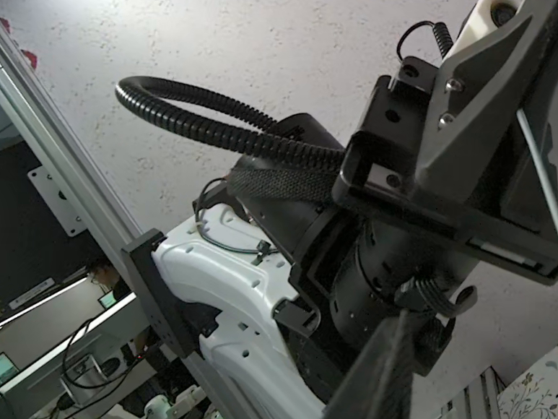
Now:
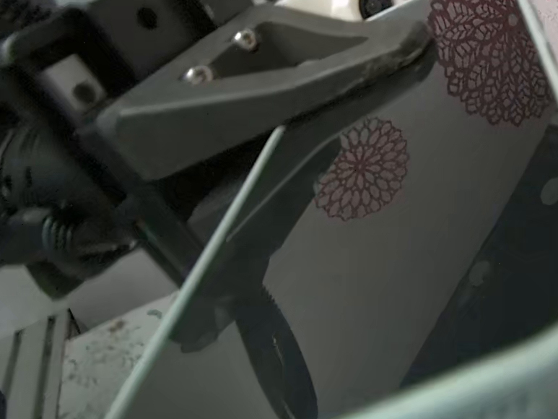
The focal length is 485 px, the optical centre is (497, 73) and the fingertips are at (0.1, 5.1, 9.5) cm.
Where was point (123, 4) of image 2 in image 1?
[375, 116]
